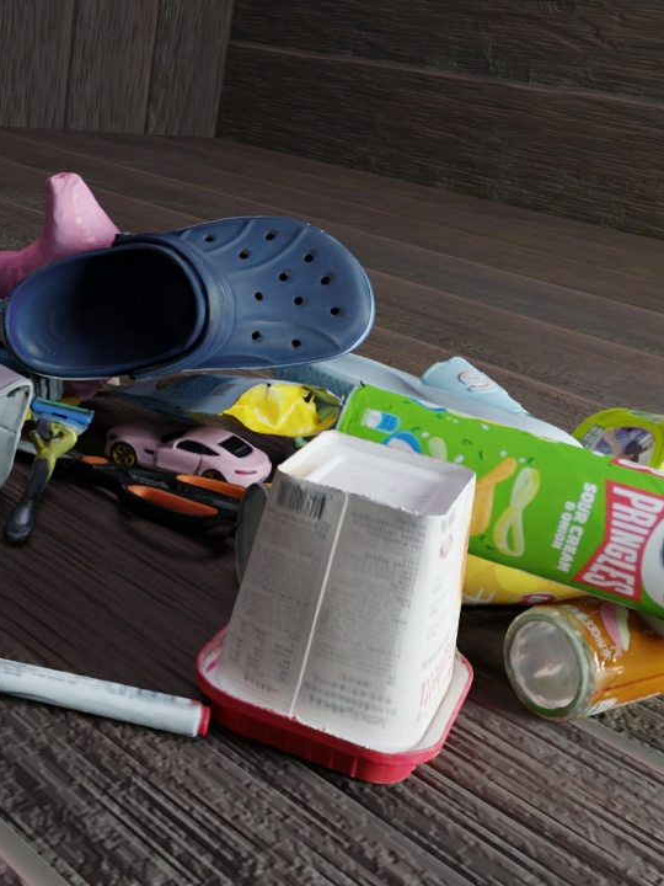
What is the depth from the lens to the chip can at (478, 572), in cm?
64.6
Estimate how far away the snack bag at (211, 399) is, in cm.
79.8
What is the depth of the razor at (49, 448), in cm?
71.2
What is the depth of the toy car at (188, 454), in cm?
79.2
